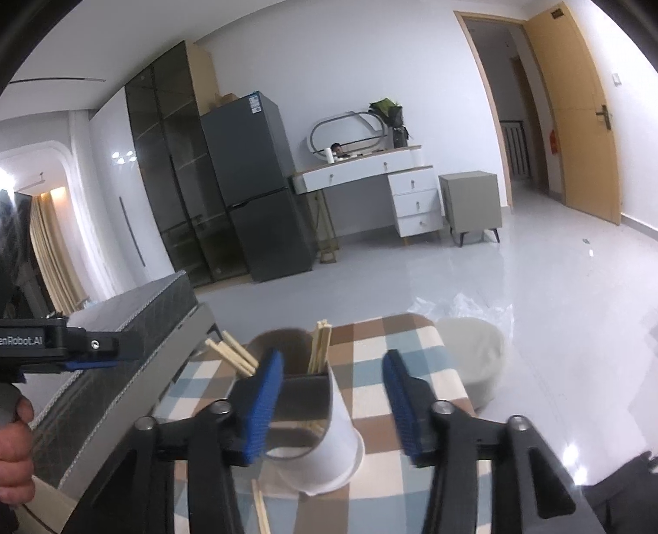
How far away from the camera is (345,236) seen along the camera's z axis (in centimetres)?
243.8

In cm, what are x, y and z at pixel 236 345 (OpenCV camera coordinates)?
(-9.9, 8.2, 26.4)

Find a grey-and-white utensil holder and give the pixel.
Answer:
[322, 432]

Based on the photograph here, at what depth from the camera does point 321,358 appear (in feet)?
0.79

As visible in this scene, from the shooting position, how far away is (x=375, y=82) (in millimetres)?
1831

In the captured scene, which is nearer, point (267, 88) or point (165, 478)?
point (165, 478)

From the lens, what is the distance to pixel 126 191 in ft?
6.48

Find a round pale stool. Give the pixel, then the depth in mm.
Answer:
(474, 358), 563 mm

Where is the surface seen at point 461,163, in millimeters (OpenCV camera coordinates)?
(1128, -915, 1989)

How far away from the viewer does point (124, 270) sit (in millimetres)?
2234

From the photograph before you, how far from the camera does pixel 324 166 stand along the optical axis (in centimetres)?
176.1

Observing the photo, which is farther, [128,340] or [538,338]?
[538,338]

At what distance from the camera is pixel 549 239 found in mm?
1404

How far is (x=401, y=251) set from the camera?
6.213 ft

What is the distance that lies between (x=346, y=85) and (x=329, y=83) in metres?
0.15

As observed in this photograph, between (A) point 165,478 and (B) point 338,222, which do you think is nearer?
(A) point 165,478

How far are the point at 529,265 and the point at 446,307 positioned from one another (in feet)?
2.15

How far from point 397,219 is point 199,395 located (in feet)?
5.57

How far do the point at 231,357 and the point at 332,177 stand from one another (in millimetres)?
1665
